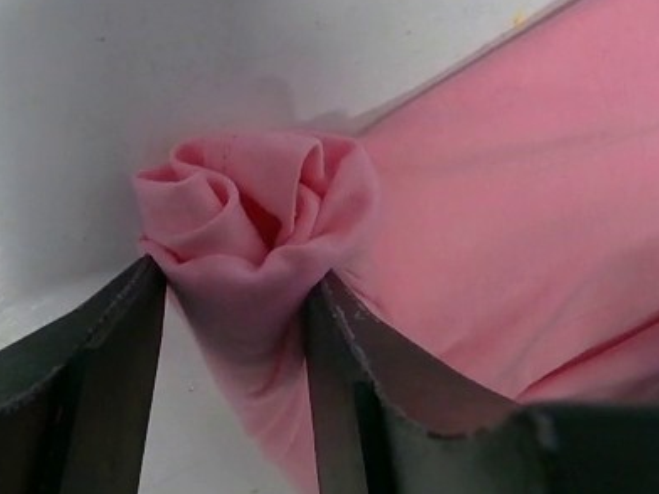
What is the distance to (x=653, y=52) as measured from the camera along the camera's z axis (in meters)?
0.180

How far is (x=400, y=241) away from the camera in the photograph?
17.9 centimetres

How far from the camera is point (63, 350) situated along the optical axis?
8.9cm

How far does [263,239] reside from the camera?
150 mm

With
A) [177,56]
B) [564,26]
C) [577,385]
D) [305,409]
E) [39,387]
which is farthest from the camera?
[577,385]

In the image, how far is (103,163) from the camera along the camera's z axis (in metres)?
0.139

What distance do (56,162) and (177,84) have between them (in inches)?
1.22

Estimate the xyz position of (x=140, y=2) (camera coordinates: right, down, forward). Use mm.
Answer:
(-38, -49, 126)

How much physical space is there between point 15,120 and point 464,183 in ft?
0.369

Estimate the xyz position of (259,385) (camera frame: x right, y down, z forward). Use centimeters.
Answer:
(-1.8, 3.6, 17.3)

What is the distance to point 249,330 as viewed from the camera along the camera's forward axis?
0.153m

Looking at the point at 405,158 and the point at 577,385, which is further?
the point at 577,385

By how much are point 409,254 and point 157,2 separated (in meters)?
0.094

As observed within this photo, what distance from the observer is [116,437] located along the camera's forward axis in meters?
0.102

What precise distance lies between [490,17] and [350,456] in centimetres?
11.9

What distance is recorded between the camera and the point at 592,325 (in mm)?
217

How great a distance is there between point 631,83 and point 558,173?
3.0cm

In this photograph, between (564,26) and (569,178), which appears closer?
(564,26)

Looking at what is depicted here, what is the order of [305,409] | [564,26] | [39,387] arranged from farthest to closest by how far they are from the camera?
1. [305,409]
2. [564,26]
3. [39,387]

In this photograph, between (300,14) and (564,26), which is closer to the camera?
(300,14)

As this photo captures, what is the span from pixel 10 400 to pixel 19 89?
0.265 ft

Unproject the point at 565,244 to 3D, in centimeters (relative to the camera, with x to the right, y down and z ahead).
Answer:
(6.8, -0.1, 19.9)

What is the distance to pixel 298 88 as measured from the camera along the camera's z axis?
14.9cm
